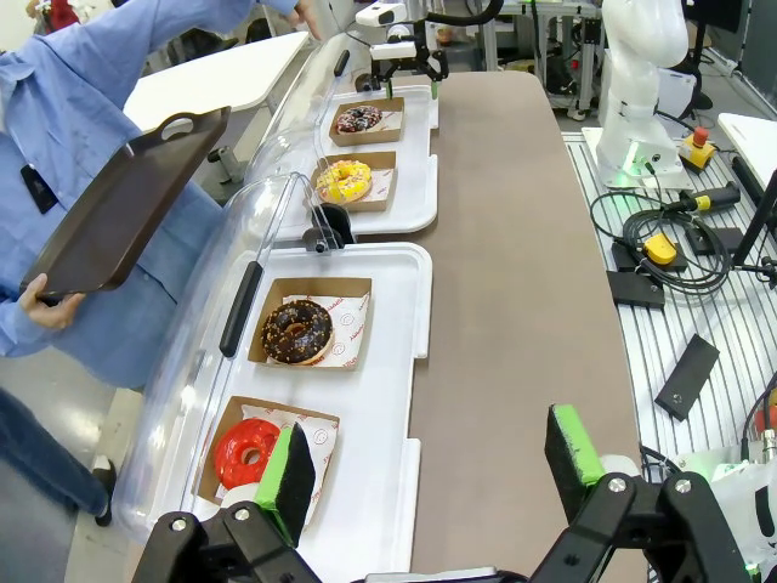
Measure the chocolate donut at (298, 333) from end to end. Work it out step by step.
Real span ~ 9.1 cm
Edge pixels: (262, 332), (332, 332)
Span in the image = 332 - 262 = 70 px
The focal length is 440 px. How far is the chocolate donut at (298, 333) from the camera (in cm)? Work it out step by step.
Depth = focal length * real span / span in the image = 440 * 9.1 / 70 = 57.2 cm
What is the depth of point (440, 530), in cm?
40.4
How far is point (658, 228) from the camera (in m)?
0.759
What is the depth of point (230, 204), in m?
0.501
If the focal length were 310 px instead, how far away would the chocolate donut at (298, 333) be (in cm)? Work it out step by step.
Depth = focal length * real span / span in the image = 310 * 9.1 / 70 = 40.3 cm
